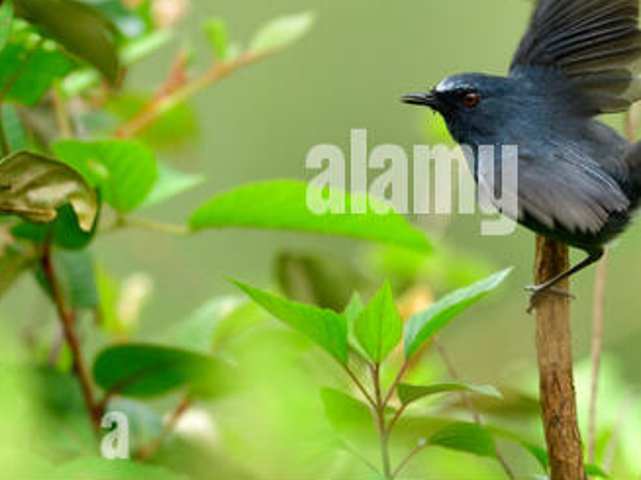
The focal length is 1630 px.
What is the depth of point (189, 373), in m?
0.59
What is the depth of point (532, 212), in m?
0.54
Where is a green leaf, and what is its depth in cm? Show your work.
Position in the image: (300, 216)
Edges: (200, 206), (426, 238)
Size in the image = √((426 − 200)² + (238 − 206)²) = 228 px
True size ≈ 8.3 cm
Depth = focal length × true size / size in the image = 1630 × 8.3 / 228 = 59.3 cm
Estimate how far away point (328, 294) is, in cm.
68.1
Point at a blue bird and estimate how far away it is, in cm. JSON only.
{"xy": [567, 106], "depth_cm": 62.5}
